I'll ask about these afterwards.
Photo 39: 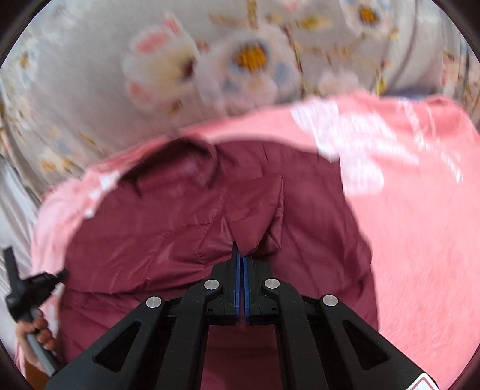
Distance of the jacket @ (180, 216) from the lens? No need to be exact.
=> 23 centimetres
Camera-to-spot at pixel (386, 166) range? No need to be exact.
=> 20 centimetres
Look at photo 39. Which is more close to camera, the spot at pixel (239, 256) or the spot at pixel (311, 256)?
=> the spot at pixel (239, 256)
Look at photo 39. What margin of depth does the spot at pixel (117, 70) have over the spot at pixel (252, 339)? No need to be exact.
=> 11 centimetres
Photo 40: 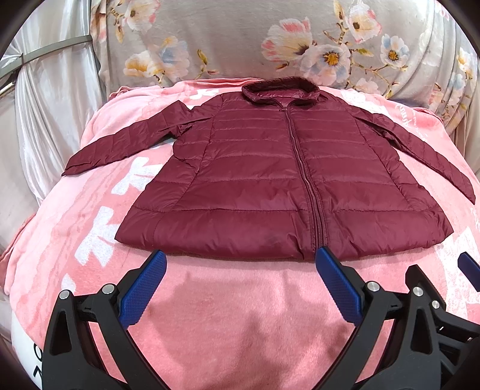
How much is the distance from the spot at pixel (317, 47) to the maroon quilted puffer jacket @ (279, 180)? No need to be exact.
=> 57 centimetres
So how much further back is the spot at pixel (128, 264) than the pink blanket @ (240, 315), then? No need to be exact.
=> 4 centimetres
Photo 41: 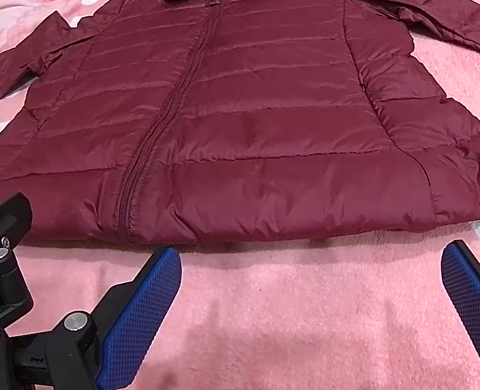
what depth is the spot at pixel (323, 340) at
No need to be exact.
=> 17 centimetres
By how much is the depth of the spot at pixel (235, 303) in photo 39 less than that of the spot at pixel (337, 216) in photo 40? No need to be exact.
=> 12 centimetres
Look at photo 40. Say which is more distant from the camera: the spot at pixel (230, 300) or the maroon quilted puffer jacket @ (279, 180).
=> the maroon quilted puffer jacket @ (279, 180)
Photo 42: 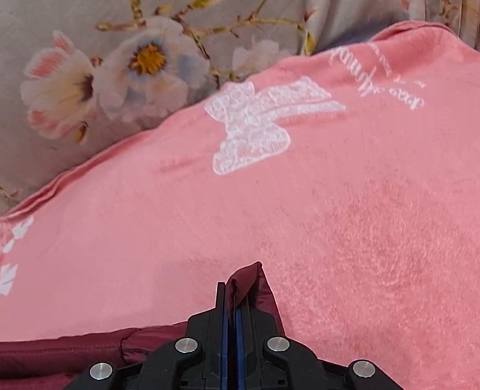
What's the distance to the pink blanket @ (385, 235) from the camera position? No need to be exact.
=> 19 centimetres
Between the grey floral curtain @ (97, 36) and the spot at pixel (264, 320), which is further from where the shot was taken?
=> the grey floral curtain @ (97, 36)
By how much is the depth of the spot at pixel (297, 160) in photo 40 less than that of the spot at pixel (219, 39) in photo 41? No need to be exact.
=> 9 centimetres
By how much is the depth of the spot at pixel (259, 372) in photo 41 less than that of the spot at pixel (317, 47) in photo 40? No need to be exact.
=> 27 centimetres
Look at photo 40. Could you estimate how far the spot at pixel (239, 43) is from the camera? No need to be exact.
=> 47 centimetres
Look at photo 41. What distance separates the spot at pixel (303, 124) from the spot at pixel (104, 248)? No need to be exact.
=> 17 centimetres
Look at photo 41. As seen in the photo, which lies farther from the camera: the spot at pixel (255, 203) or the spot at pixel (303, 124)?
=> the spot at pixel (303, 124)
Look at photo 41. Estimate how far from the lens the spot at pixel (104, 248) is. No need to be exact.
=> 24 centimetres
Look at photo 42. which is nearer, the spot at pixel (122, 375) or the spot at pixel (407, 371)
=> the spot at pixel (122, 375)
